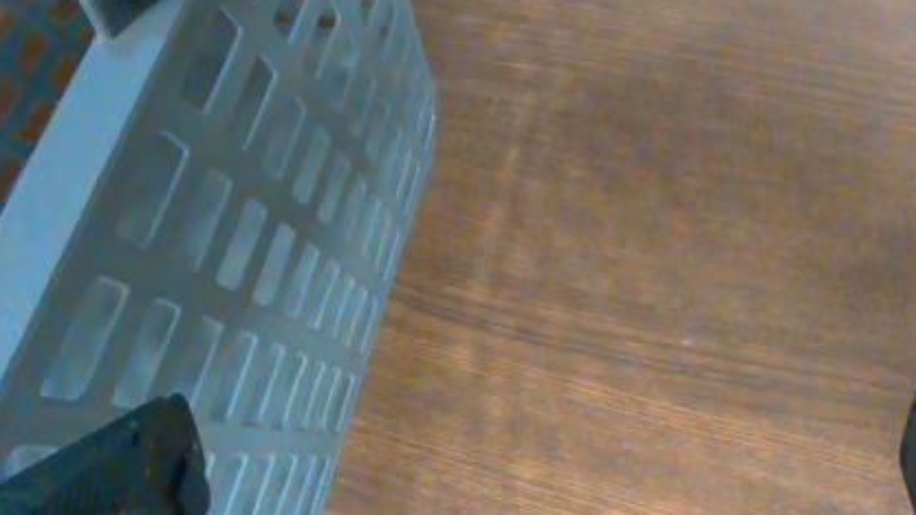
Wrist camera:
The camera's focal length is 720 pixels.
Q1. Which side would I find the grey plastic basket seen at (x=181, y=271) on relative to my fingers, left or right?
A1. left

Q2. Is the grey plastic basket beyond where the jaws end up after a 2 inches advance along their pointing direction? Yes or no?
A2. Yes.

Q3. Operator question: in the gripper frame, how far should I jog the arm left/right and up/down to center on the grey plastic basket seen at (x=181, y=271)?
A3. Left: 3.9 inches, down: 1.3 inches.

